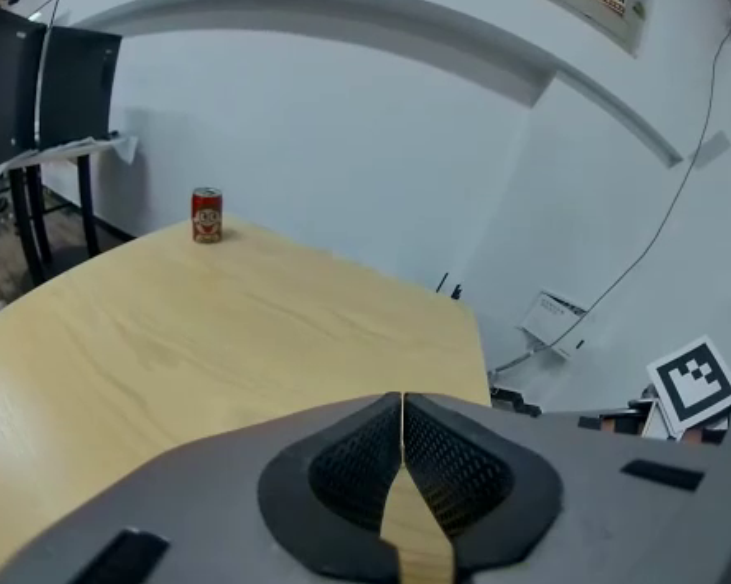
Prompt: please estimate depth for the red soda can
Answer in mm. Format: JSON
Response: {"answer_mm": 369}

